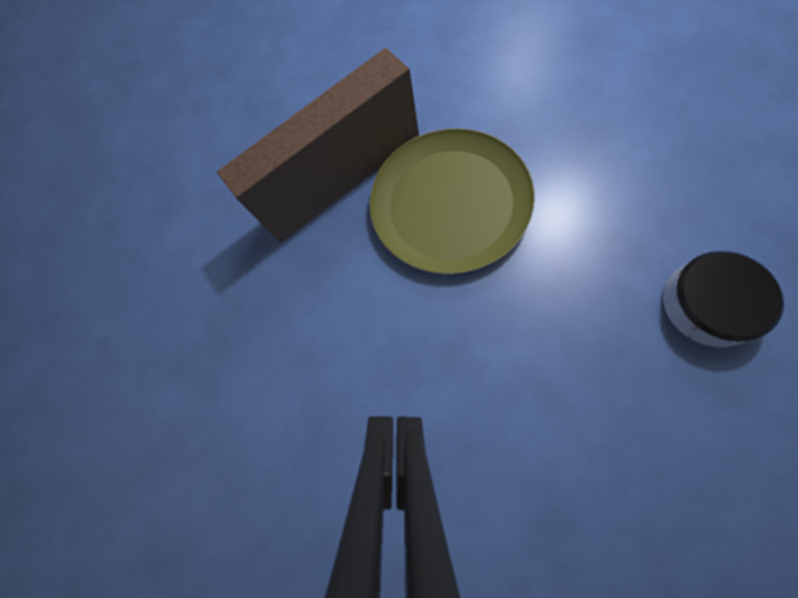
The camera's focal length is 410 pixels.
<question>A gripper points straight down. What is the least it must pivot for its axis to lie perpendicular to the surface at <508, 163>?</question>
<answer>Approximately 30°.</answer>
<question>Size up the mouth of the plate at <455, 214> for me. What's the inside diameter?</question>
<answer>Approximately 7 inches.</answer>
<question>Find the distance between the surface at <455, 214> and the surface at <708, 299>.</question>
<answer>Approximately 10 inches.</answer>
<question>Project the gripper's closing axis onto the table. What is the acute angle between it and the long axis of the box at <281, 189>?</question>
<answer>Approximately 39°.</answer>
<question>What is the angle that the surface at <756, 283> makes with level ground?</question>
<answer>Approximately 0°.</answer>
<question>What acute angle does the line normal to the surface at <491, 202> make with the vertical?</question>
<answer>Approximately 0°.</answer>
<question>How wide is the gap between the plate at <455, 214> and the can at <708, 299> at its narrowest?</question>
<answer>Approximately 6 inches.</answer>
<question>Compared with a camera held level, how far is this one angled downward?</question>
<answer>Approximately 71°.</answer>
